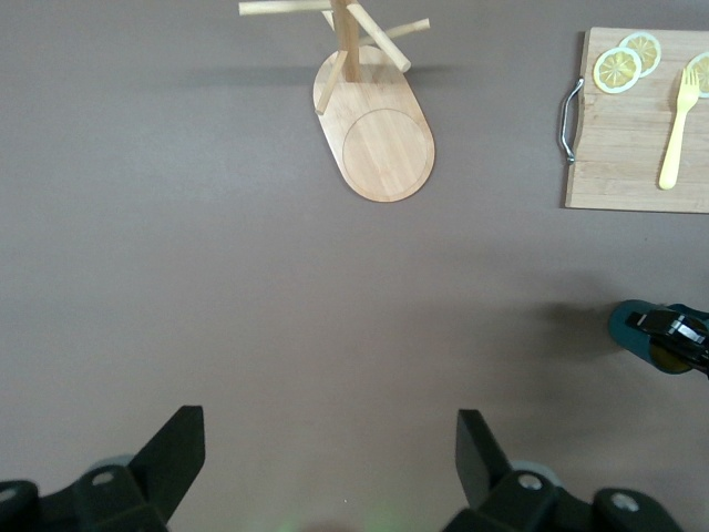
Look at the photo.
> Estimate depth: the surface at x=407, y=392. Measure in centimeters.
Approx. 66.9 centimeters
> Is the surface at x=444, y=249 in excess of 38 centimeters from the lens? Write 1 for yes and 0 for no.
1
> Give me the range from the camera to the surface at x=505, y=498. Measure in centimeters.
Approx. 9.9 centimeters
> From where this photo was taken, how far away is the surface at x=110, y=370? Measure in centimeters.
Approx. 66.2 centimeters
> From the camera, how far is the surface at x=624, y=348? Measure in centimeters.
Approx. 65.7 centimeters
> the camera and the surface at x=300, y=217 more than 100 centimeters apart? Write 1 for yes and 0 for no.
0
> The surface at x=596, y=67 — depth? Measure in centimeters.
Approx. 57.1 centimeters
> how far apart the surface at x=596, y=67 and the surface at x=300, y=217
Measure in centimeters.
Approx. 45.2 centimeters
